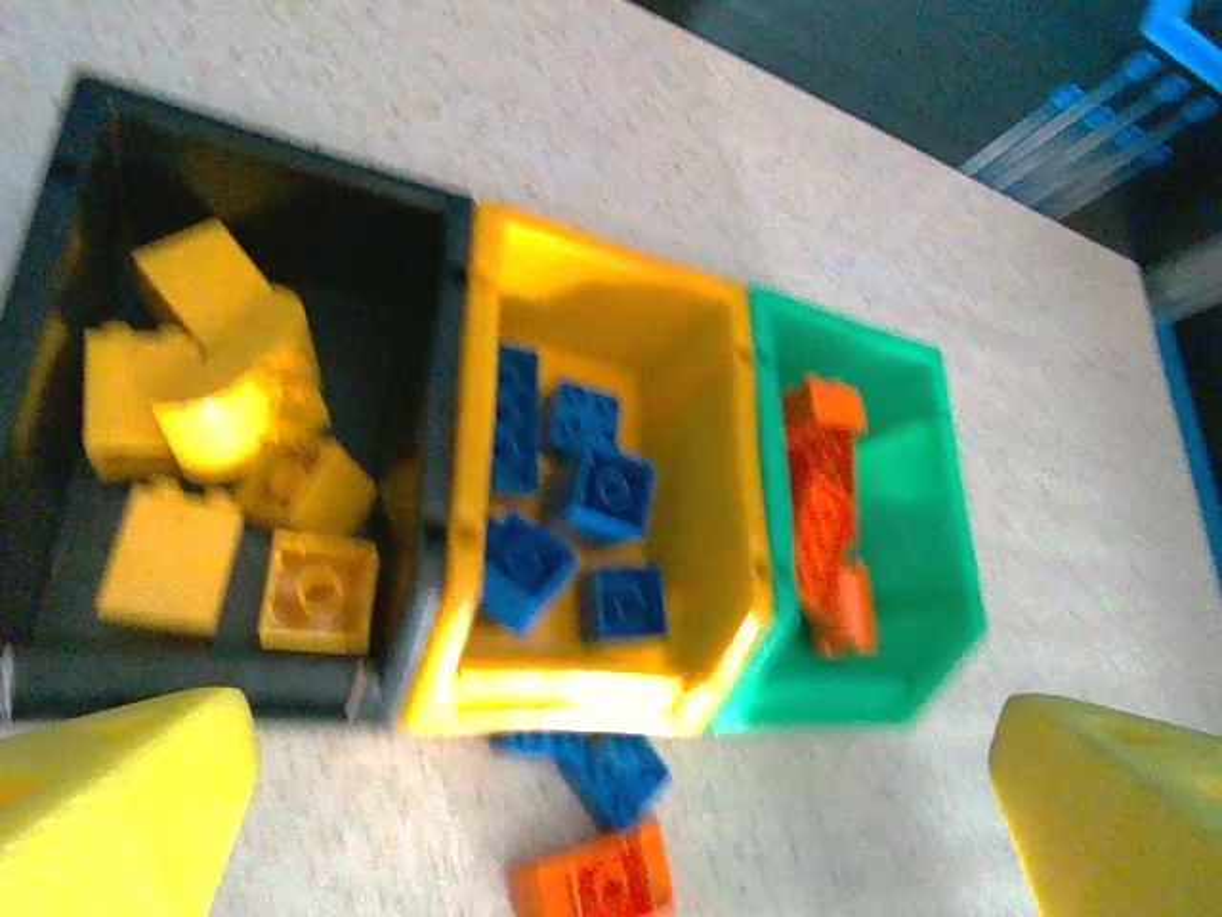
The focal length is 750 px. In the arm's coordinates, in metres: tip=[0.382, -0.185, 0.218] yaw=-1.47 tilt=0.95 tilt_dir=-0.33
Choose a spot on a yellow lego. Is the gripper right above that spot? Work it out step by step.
Yellow lego: pixel (176, 543)
Where the gripper would land: (330, 733)
Error right in the picture: about -0.059 m
Error up in the picture: about 0.055 m
Picture right, in the arm's axes = (cos(yaw), sin(yaw)) = (cos(-1.47), sin(-1.47)) = (0.101, -0.995)
Picture up, in the arm's axes = (-sin(yaw), cos(yaw)) = (0.995, 0.101)
Move = error right * picture right + error up * picture up = -0.059 * (0.101, -0.995) + 0.055 * (0.995, 0.101) = (0.049, 0.064) m
New position = tip + move = (0.382, -0.185) + (0.049, 0.064) = (0.431, -0.121) m
Distance to move = sqrt(0.049^2 + 0.064^2) = 0.081 m
Lined up (within 0.02 m)? 0.081 >= 0.02, so no
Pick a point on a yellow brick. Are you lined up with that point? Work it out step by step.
Yellow brick: pixel (201, 281)
Where the gripper would land: (330, 733)
Error right in the picture: about -0.068 m
Error up in the picture: about 0.146 m
Picture right, in the arm's axes = (cos(yaw), sin(yaw)) = (cos(-1.47), sin(-1.47)) = (0.101, -0.995)
Picture up, in the arm's axes = (-sin(yaw), cos(yaw)) = (0.995, 0.101)
Move = error right * picture right + error up * picture up = -0.068 * (0.101, -0.995) + 0.146 * (0.995, 0.101) = (0.138, 0.082) m
New position = tip + move = (0.382, -0.185) + (0.138, 0.082) = (0.520, -0.103) m
Distance to move = sqrt(0.138^2 + 0.082^2) = 0.161 m
Lined up (within 0.02 m)? 0.161 >= 0.02, so no
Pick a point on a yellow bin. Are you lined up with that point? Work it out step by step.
Yellow bin: pixel (617, 319)
Where the gripper would land: (330, 733)
Error right in the picture: about 0.090 m
Error up in the picture: about 0.170 m
Picture right, in the arm's axes = (cos(yaw), sin(yaw)) = (cos(-1.47), sin(-1.47)) = (0.101, -0.995)
Picture up, in the arm's axes = (-sin(yaw), cos(yaw)) = (0.995, 0.101)
Move = error right * picture right + error up * picture up = 0.090 * (0.101, -0.995) + 0.170 * (0.995, 0.101) = (0.178, -0.072) m
New position = tip + move = (0.382, -0.185) + (0.178, -0.072) = (0.560, -0.257) m
Distance to move = sqrt(0.178^2 + (-0.072)^2) = 0.192 m
Lined up (within 0.02 m)? 0.192 >= 0.02, so no
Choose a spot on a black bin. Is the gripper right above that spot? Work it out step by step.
Black bin: pixel (367, 243)
Where the gripper would land: (330, 733)
Error right in the picture: about -0.018 m, after correcting for the viewing angle (in raw pixels, the point is right of the landing spot)
Error up in the picture: about 0.171 m
Picture right, in the arm's axes = (cos(yaw), sin(yaw)) = (cos(-1.47), sin(-1.47)) = (0.101, -0.995)
Picture up, in the arm's axes = (-sin(yaw), cos(yaw)) = (0.995, 0.101)
Move = error right * picture right + error up * picture up = -0.018 * (0.101, -0.995) + 0.171 * (0.995, 0.101) = (0.168, 0.035) m
New position = tip + move = (0.382, -0.185) + (0.168, 0.035) = (0.550, -0.150) m
Distance to move = sqrt(0.168^2 + 0.035^2) = 0.172 m
Lined up (within 0.02 m)? 0.172 >= 0.02, so no
